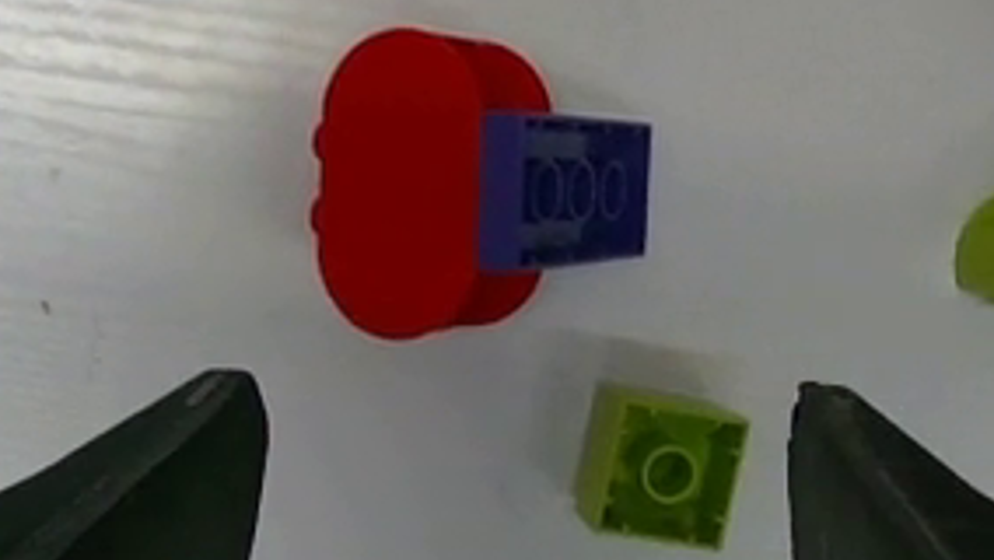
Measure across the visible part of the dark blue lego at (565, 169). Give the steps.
Real size ≈ 3.1 cm
Opposite edges: (565, 117), (565, 264)
Size in the image = 264 − 117 = 147 px
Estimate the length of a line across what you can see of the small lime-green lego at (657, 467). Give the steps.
Real size ≈ 3.6 cm
Opposite edges: (582, 452), (733, 482)
Size in the image = √((733 − 582)² + (482 − 452)²) = 154 px
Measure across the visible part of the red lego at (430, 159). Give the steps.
Real size ≈ 6.0 cm
Opposite edges: (417, 333), (440, 36)
Size in the image = √((440 − 417)² + (333 − 36)²) = 298 px
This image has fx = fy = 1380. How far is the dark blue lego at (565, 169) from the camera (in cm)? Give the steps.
Depth = focal length × real size / size in the image = 1380 × 3.1 / 147 = 29.1 cm
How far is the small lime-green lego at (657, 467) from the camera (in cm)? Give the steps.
Depth = focal length × real size / size in the image = 1380 × 3.6 / 154 = 32.3 cm
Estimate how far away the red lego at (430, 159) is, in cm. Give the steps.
Depth = focal length × real size / size in the image = 1380 × 6.0 / 298 = 27.8 cm
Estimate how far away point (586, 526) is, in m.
0.33
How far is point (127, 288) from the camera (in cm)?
30.3
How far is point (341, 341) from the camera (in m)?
0.32
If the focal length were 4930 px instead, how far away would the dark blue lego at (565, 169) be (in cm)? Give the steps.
Depth = focal length × real size / size in the image = 4930 × 3.1 / 147 = 104.0 cm
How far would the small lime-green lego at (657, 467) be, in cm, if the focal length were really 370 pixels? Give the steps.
Depth = focal length × real size / size in the image = 370 × 3.6 / 154 = 8.6 cm
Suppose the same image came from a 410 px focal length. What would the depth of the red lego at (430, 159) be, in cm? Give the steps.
Depth = focal length × real size / size in the image = 410 × 6.0 / 298 = 8.3 cm
